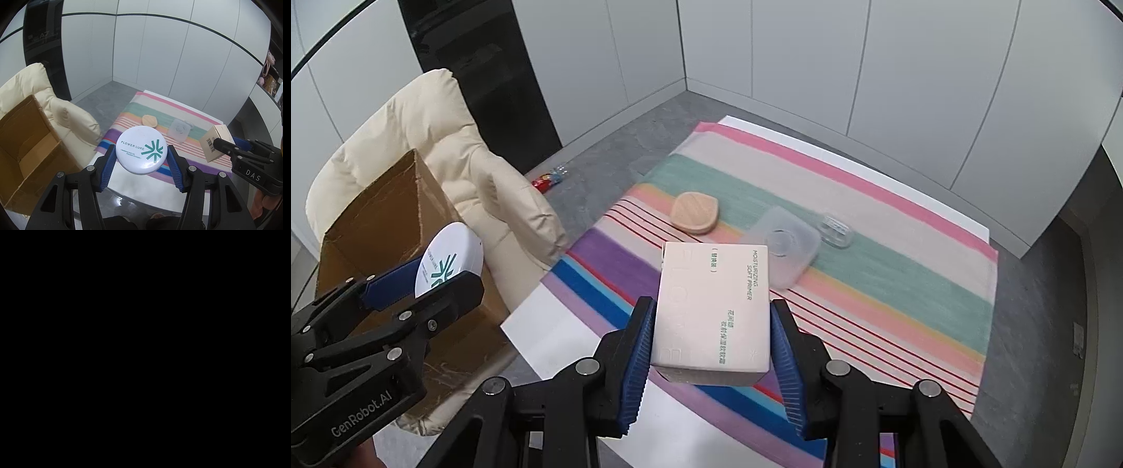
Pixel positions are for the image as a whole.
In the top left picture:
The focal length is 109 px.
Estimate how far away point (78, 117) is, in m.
0.35
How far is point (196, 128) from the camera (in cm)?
47.5
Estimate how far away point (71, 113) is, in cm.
35.5
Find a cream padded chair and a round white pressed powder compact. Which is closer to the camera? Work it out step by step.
Cream padded chair: pixel (70, 115), depth ~ 35.8 cm
Round white pressed powder compact: pixel (141, 149), depth ~ 10.8 cm
Comparison: 10.8 < 35.8
Answer: round white pressed powder compact
